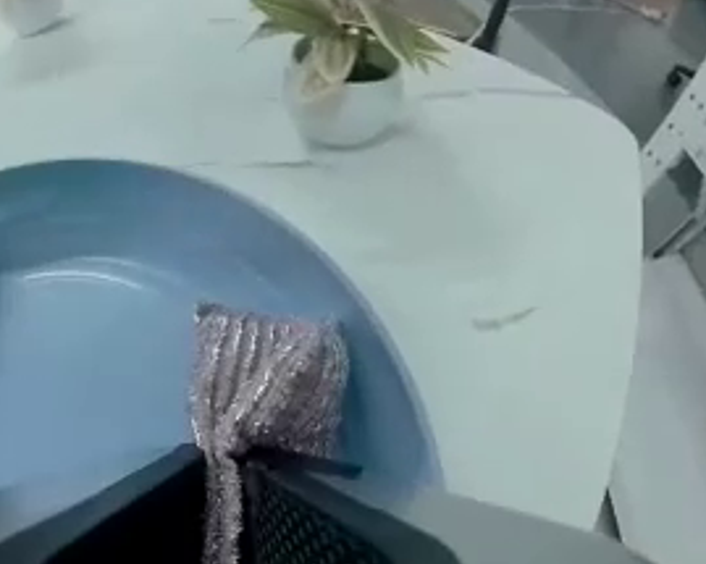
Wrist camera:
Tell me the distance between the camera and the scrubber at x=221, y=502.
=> 98 millimetres
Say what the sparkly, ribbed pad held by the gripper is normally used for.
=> Scrubbing dishes
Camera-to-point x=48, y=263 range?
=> 133 millimetres
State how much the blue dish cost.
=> Can't tell from the photo
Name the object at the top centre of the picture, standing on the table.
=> A potted plant
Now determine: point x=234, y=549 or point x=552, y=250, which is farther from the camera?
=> Point x=552, y=250
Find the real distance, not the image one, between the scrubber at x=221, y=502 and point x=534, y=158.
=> 238 millimetres
